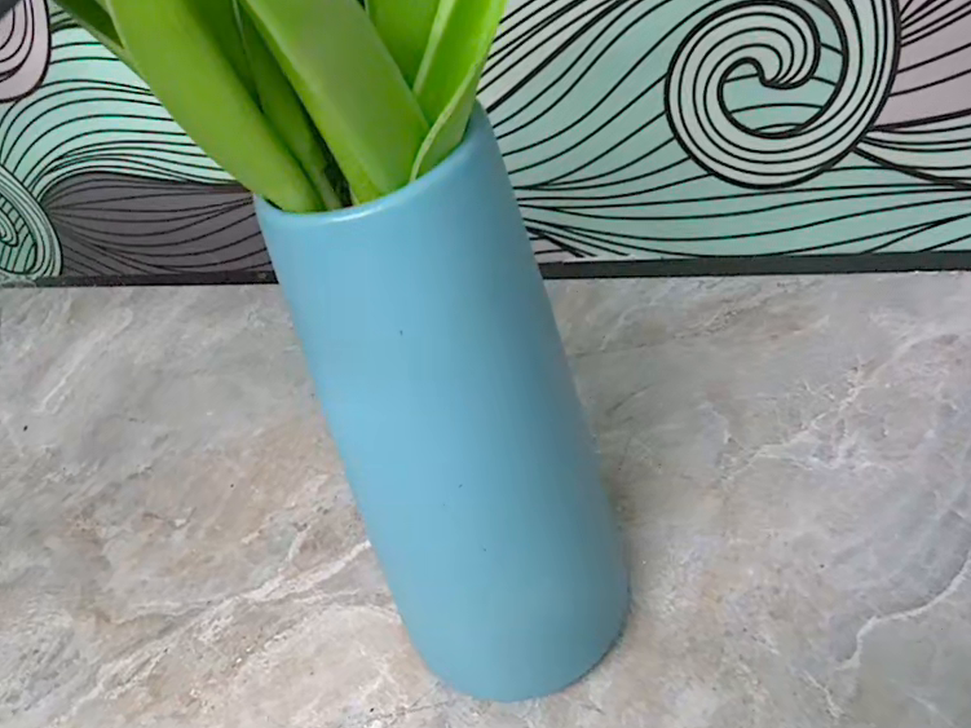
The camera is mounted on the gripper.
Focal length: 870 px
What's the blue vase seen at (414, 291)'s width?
8.2 centimetres
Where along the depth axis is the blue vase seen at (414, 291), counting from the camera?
24.8 centimetres
